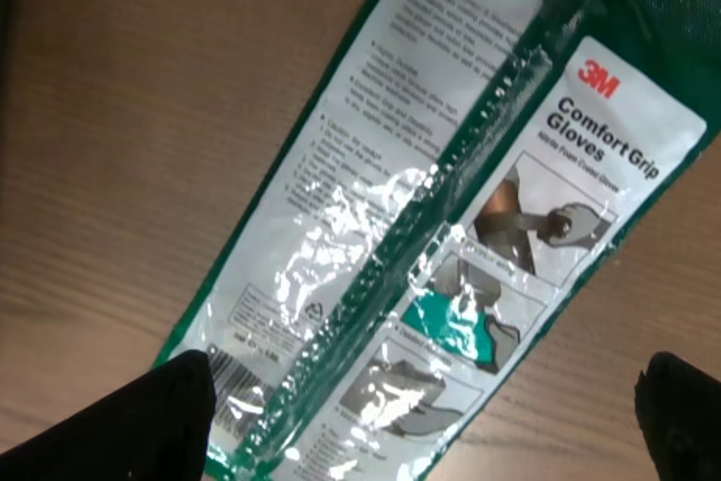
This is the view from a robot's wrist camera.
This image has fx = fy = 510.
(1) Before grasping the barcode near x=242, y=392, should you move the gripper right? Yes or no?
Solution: no
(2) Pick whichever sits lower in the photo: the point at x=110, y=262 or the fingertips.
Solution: the fingertips
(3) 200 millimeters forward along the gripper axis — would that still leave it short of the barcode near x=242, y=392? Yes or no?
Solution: no
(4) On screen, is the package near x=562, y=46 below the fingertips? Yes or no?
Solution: no
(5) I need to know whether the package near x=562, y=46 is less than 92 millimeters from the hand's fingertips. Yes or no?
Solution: no
